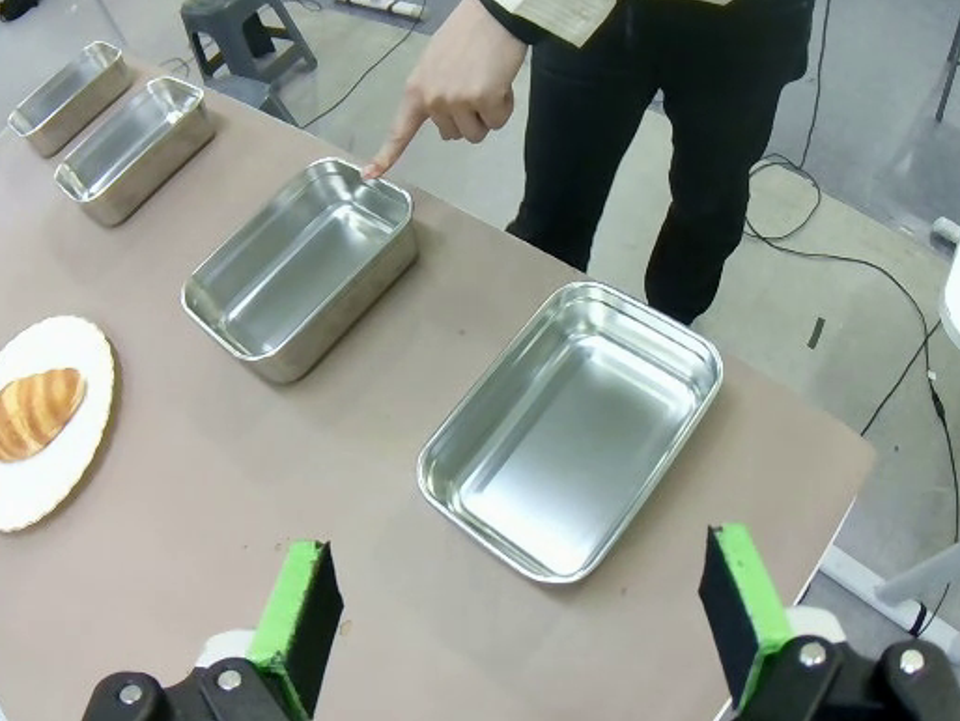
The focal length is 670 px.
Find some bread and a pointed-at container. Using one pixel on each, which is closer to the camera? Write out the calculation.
Bread: pixel (30, 413), depth ≈ 50.2 cm
Pointed-at container: pixel (297, 268), depth ≈ 57.0 cm
Depths: 50.2 < 57.0
Closer: bread
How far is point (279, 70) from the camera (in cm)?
218.0
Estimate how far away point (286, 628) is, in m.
0.108
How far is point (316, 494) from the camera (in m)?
0.464
